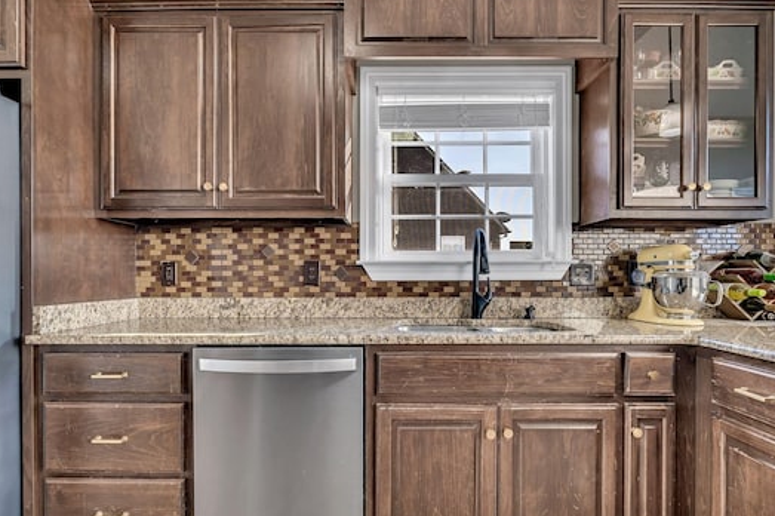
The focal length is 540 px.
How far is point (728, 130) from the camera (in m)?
2.184
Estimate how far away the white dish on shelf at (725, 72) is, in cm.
218.0
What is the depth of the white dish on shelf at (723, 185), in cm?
219.1
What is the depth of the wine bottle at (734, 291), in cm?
229.5
